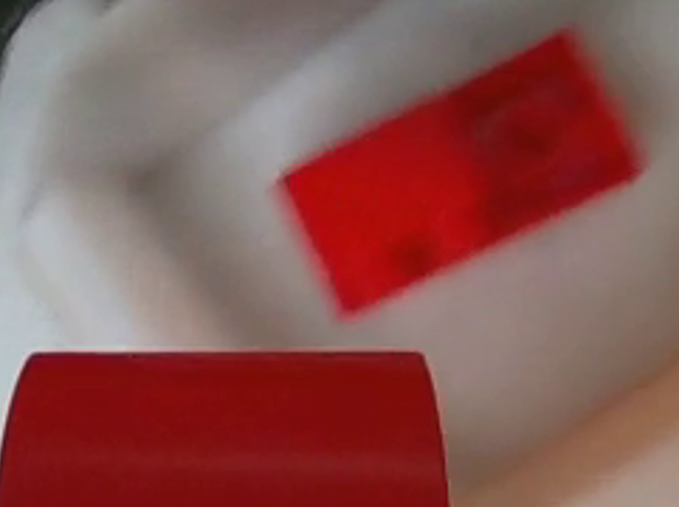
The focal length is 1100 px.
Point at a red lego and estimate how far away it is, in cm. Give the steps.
Location: (528, 142)
Endpoints: (310, 245), (606, 101)
Size in pixels = sqrt((606 - 310)**2 + (245 - 101)**2) = 329 px
True size ~ 6.1 cm
Distance from the camera = focal length * true size / size in pixels = 1100 * 6.1 / 329 = 20.4 cm
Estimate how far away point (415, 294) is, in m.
0.237
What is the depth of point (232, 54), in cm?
21.4
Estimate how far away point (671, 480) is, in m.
0.153
